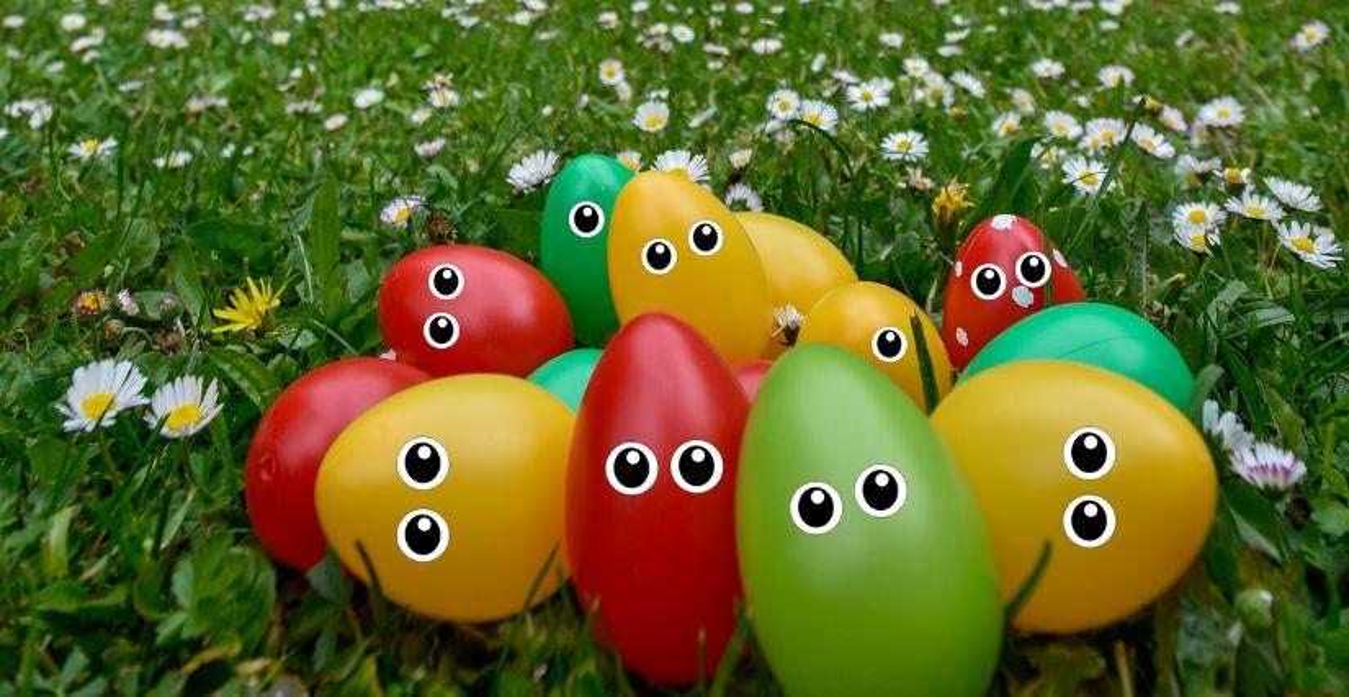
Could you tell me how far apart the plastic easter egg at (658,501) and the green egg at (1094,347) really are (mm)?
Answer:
It's about 98 millimeters.
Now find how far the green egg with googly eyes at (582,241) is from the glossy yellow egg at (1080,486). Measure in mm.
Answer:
140 millimeters or so.
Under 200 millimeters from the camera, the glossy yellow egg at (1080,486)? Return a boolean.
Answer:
false
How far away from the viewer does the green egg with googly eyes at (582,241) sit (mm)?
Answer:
The green egg with googly eyes at (582,241) sits about 384 millimeters away.
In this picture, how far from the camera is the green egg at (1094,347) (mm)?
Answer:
Close to 330 millimeters.
